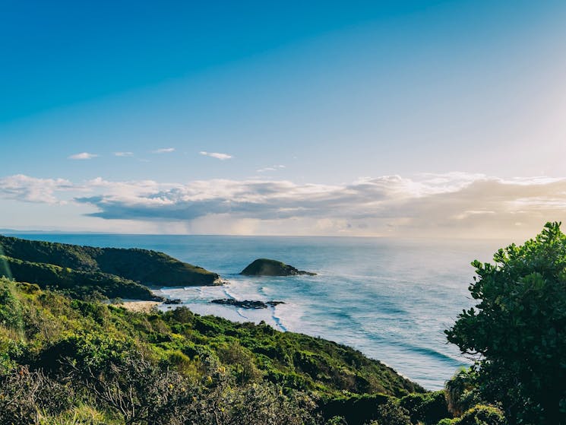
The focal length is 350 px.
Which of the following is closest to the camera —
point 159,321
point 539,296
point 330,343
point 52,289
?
point 539,296

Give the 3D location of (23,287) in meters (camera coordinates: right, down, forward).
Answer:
(-21.62, 6.21, 29.47)

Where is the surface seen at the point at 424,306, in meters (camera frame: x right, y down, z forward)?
(27.04, 17.88, 67.56)

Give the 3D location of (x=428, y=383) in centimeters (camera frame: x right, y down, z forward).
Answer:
(1425, 1670, 3450)

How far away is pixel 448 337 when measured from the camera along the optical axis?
29.8 ft

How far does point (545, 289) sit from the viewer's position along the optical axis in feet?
24.5

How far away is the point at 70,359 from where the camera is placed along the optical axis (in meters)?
10.4

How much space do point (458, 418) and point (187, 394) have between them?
11.2 metres

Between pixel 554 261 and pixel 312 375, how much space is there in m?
25.4

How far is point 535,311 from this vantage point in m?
7.20

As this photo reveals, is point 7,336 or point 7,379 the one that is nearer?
point 7,379

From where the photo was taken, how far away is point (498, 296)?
7879 mm

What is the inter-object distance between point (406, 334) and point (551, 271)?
4754 cm

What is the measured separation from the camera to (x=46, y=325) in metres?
17.0

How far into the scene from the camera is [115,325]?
26188 millimetres

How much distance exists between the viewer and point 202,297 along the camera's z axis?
78.9 m

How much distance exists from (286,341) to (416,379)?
44.7ft

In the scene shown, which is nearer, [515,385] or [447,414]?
[515,385]

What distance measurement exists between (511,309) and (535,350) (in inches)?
34.8

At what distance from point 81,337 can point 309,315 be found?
54.8 m

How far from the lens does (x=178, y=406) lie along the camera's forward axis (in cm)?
784

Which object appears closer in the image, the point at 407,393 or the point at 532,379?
the point at 532,379

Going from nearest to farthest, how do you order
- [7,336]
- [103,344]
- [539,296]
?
[539,296] → [103,344] → [7,336]
